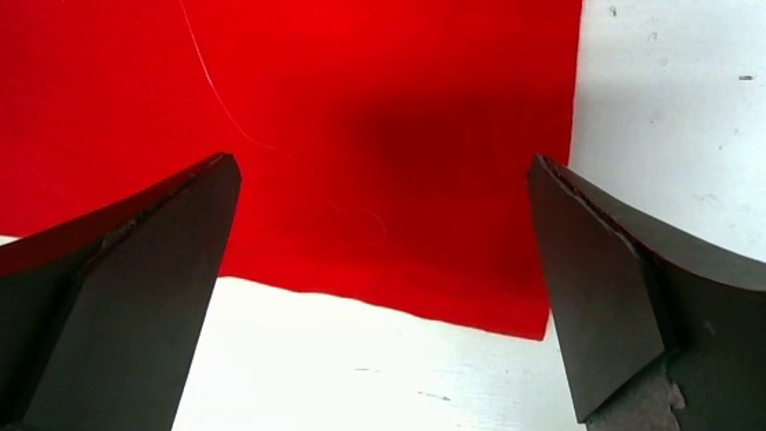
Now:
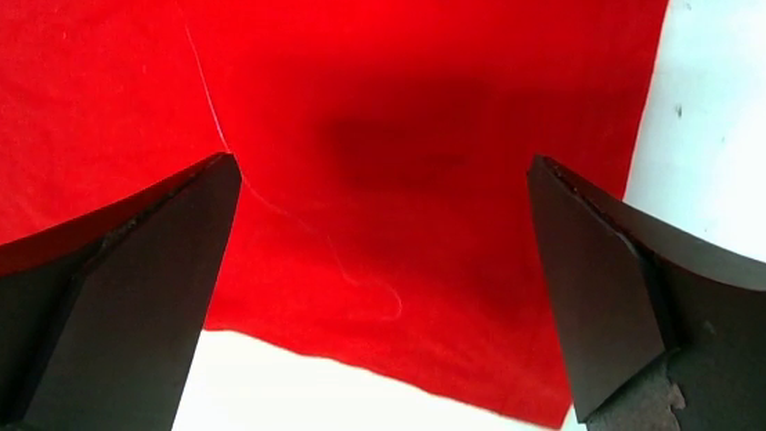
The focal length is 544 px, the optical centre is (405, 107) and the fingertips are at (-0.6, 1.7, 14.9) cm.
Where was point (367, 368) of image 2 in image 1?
[360, 298]
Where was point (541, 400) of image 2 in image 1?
[523, 316]
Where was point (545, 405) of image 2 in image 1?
[527, 320]
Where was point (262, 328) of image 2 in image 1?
[266, 274]
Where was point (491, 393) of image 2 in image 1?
[477, 315]
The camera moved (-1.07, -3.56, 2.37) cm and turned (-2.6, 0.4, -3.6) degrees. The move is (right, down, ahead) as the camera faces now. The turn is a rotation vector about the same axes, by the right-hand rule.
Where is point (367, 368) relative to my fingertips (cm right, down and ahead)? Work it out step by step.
In image 1: (360, 298)
Lens distortion: small
Without the rotation = (360, 298) rotated by (2.6, -0.4, 3.6) degrees = (346, 268)
Shift in y = 268 - 368 = -100 px
Pixels from centre = 268 - 107 = 161 px
Depth = (focal length * move down - pixels from centre * move ahead) / shift = (544 * (-3.56) - 161 * 2.37) / (-100) = (-1936.64 - 381.57) / (-100) = -2318.21 / (-100) = 23.2 cm
Right of the camera = (x - centre x) * depth / focal length = (367 - 405) * 23.2 / 544 = -1.6 cm
Down from the camera = (y - centre y) * depth / focal length = (368 - 107) * 23.2 / 544 = 11.1 cm
From the fingertips = (right, down, depth) - fingertips = (-1.6, 11.1, 23.2) - (-0.6, 1.7, 14.9) = (-1.0, 9.4, 8.3) cm
Between the fingers? no
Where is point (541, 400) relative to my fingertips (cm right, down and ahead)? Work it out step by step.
In image 1: (523, 316)
Lens distortion: small
Without the rotation = (523, 316) rotated by (2.6, -0.4, 3.6) degrees = (505, 295)
Shift in y = 295 - 400 = -105 px
Pixels from centre = 295 - 107 = 188 px
Depth = (focal length * move down - pixels from centre * move ahead) / shift = (544 * (-3.56) - 188 * 2.37) / (-105) = (-1936.64 - 445.56) / (-105) = -2382.2 / (-105) = 22.7 cm
Right of the camera ≈ 5.8 cm
Down from the camera ≈ 12.3 cm
From the fingertips = (right, down, depth) - fingertips = (5.8, 12.3, 22.7) - (-0.6, 1.7, 14.9) = (6.4, 10.6, 7.8) cm
Between the fingers? no
